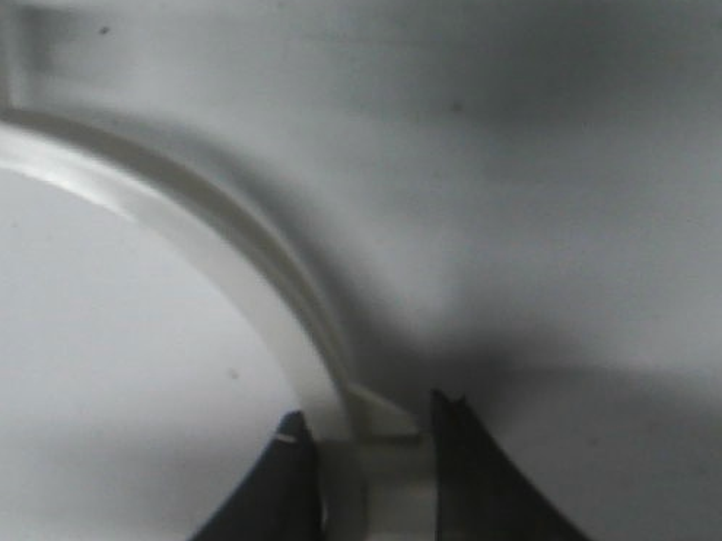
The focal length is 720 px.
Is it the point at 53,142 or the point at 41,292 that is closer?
the point at 53,142

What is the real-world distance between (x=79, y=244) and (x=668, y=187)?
0.327 feet

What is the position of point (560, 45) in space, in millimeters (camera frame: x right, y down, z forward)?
(32, -36, 114)

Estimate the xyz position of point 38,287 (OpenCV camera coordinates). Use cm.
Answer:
(-5.8, 0.3, 13.0)

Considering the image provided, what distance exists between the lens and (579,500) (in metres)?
0.13

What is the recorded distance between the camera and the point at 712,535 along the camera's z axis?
5.09 inches

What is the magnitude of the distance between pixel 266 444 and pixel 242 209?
0.143 ft

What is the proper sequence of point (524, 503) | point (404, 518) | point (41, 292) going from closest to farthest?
point (524, 503)
point (404, 518)
point (41, 292)

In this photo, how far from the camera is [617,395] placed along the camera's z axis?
0.12 metres

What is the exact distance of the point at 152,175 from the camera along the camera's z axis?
0.333ft

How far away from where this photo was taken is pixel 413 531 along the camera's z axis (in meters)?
0.10

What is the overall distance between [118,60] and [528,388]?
0.09 m

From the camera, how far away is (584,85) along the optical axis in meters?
0.12

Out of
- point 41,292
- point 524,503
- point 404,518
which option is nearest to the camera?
point 524,503

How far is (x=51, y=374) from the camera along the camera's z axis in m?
0.13

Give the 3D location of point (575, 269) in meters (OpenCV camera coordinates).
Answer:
(0.036, 0.000, 0.121)

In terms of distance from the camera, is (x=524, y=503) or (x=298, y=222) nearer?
(x=524, y=503)

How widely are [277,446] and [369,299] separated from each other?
0.04m

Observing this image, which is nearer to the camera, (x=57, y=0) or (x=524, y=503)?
(x=524, y=503)

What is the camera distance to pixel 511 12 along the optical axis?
0.11 meters

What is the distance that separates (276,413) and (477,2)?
7.8cm

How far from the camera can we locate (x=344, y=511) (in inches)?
4.11
